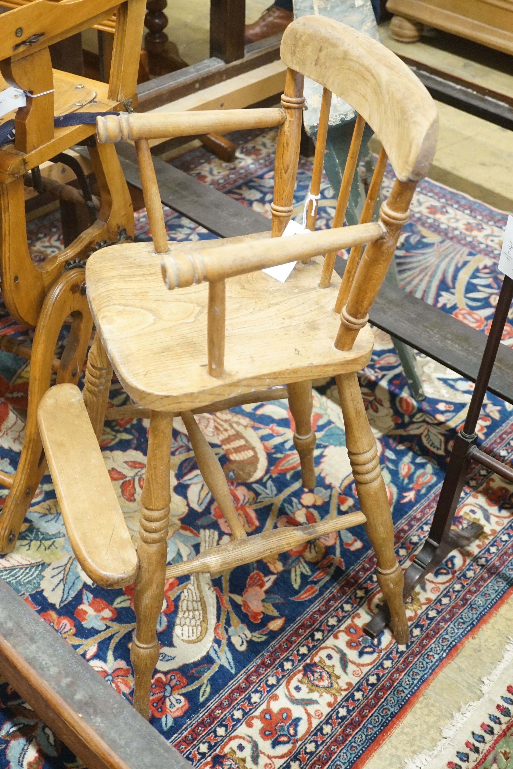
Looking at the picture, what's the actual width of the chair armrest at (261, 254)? 0.03 m.
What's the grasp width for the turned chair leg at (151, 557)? 0.04 m.
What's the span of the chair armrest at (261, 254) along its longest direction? 0.27 m.
